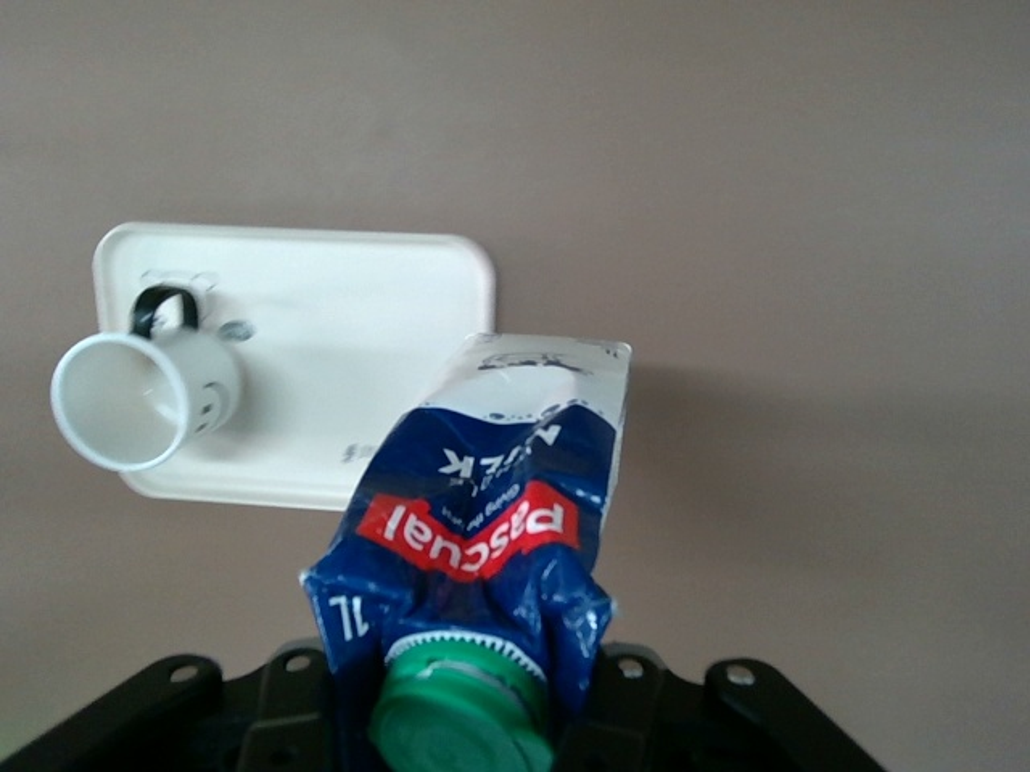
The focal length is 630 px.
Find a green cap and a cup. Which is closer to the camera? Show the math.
Green cap: at (459, 708), depth ≈ 9.6 cm
Cup: at (137, 393), depth ≈ 47.6 cm
Compare the depths: 9.6 < 47.6
Closer to the camera: green cap
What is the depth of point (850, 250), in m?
0.446
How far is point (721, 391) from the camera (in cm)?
47.5
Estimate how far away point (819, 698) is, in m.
0.526
